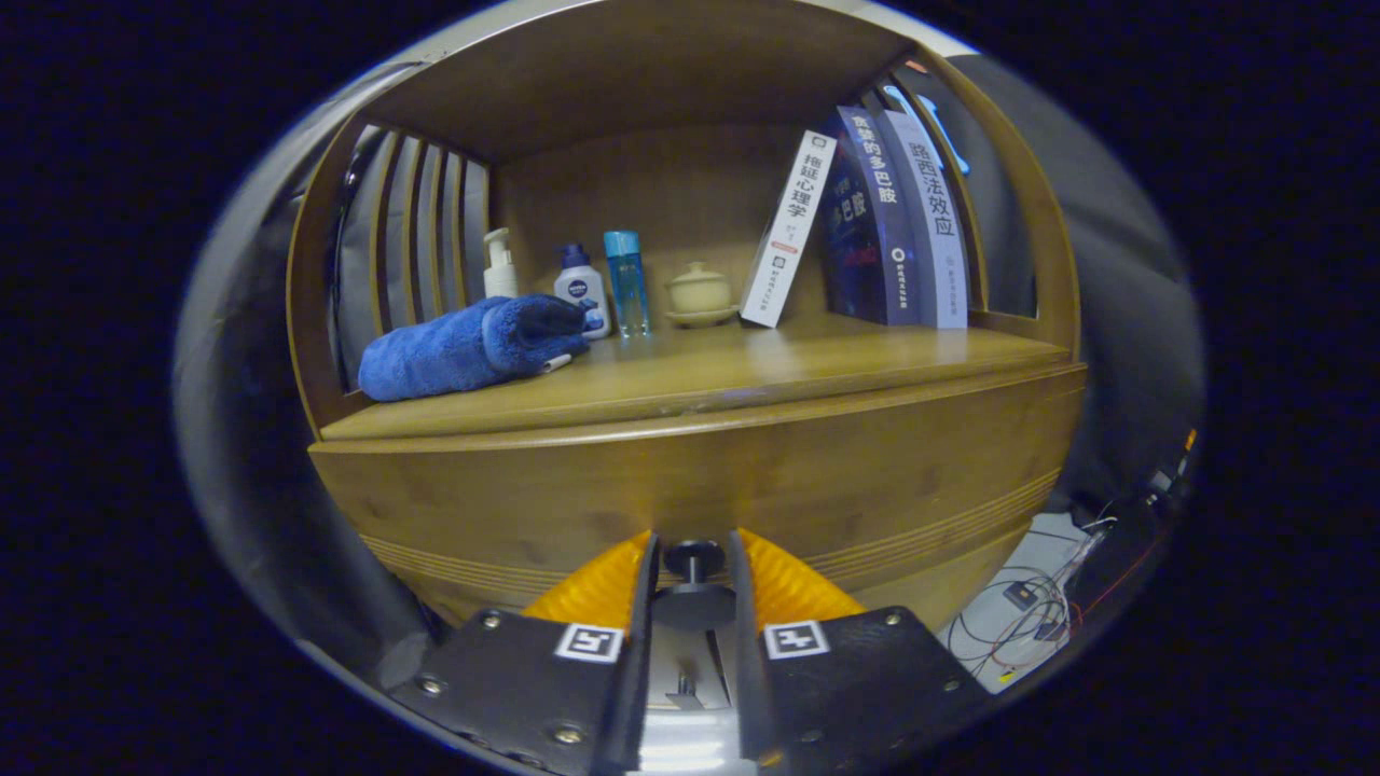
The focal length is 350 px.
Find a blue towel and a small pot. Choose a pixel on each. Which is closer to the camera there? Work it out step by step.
Blue towel: pixel (486, 346), depth ≈ 18.8 cm
Small pot: pixel (697, 289), depth ≈ 35.8 cm
Depths: 18.8 < 35.8
Closer to the camera: blue towel
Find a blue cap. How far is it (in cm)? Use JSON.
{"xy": [620, 240], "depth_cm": 35.3}
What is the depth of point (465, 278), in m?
0.356
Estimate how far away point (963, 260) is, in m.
0.219
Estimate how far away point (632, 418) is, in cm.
13.5
